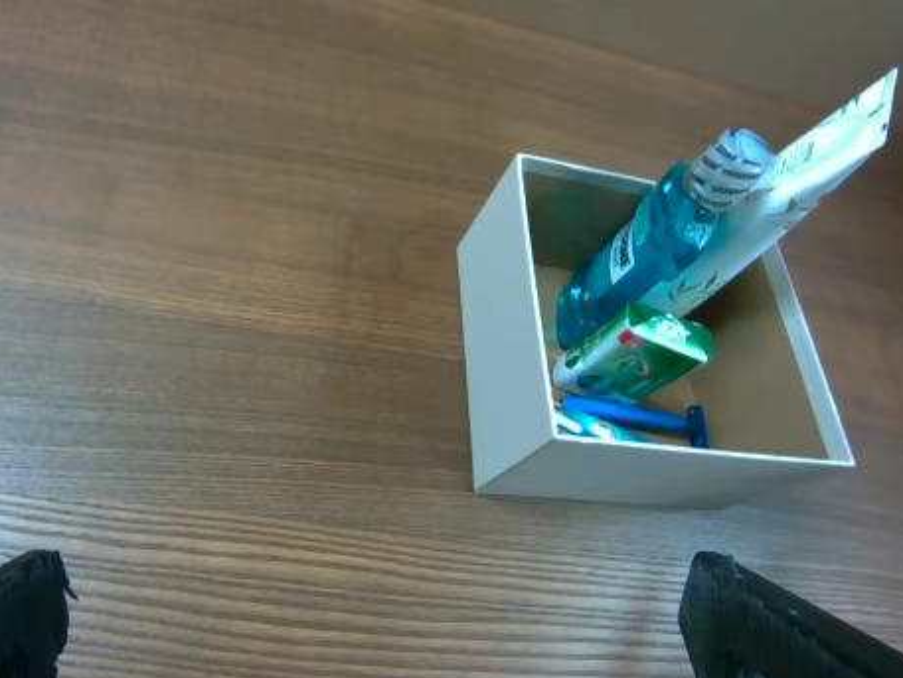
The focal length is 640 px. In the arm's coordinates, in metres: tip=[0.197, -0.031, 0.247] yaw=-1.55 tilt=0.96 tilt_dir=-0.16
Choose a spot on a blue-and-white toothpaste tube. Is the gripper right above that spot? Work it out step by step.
Blue-and-white toothpaste tube: at (832, 149)
Where the gripper would land: (242, 658)
Error right in the picture ≈ 0.262 m
Error up in the picture ≈ 0.235 m
Picture right, in the arm's axes = (cos(yaw), sin(yaw)) = (cos(-1.55), sin(-1.55)) = (0.021, -1.000)
Picture up, in the arm's axes = (-sin(yaw), cos(yaw)) = (1.000, 0.021)
Move = error right * picture right + error up * picture up = 0.262 * (0.021, -1.000) + 0.235 * (1.000, 0.021) = (0.241, -0.257) m
Goal = tip + move = (0.197, -0.031) + (0.241, -0.257) = (0.438, -0.288) m
Distance to move = sqrt(0.241^2 + (-0.257)^2) = 0.352 m
Lined up (within 0.02 m)? 0.352 >= 0.02, so no
